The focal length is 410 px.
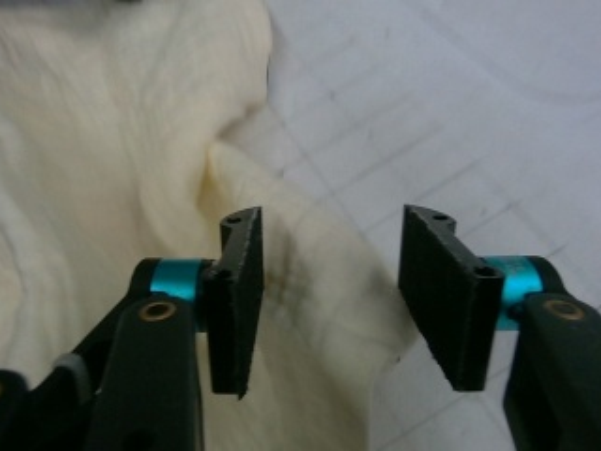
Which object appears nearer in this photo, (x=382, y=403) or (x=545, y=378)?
(x=545, y=378)

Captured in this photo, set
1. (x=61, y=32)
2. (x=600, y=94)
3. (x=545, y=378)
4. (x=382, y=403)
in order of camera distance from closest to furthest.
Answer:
(x=545, y=378) → (x=382, y=403) → (x=600, y=94) → (x=61, y=32)

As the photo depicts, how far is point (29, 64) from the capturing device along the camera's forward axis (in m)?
0.194

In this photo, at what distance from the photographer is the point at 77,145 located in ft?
0.581

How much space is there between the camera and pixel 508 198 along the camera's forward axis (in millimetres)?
129

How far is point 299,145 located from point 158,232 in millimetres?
62

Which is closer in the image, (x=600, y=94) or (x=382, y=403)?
(x=382, y=403)

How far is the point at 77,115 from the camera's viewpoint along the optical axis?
182mm

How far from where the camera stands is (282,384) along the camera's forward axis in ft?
0.352

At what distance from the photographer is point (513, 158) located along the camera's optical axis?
133 millimetres

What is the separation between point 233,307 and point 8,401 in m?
0.035

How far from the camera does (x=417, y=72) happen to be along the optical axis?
0.500ft

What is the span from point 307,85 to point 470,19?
0.067 m

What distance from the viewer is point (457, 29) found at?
0.511ft

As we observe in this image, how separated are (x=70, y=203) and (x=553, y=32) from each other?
0.197 meters

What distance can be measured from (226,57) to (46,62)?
96 mm

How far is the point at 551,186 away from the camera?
12.8 cm

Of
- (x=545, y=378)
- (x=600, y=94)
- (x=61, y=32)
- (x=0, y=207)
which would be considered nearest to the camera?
(x=545, y=378)

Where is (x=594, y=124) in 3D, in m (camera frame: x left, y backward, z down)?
(-0.094, -0.132, -0.032)

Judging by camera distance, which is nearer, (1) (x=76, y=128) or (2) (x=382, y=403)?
(2) (x=382, y=403)

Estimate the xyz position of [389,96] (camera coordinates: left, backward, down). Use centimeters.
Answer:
(-3.3, -15.1, -4.7)

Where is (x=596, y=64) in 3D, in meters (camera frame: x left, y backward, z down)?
(-0.100, -0.139, -0.054)

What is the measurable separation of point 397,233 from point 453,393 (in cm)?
4.7
